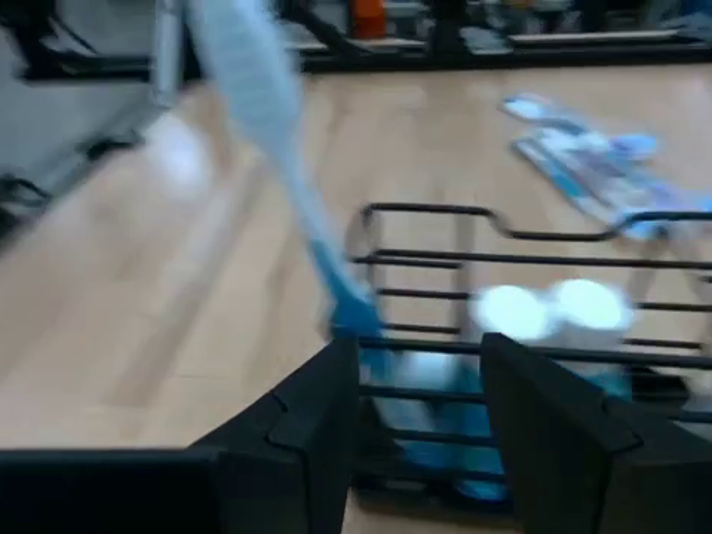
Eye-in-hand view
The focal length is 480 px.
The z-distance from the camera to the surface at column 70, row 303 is 0.298 meters.
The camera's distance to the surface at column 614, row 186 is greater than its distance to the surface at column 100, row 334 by 0.084 meters.
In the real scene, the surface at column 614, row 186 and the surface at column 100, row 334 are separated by 0.368 meters, point to point.
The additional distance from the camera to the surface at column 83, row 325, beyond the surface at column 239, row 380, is 0.041 meters.
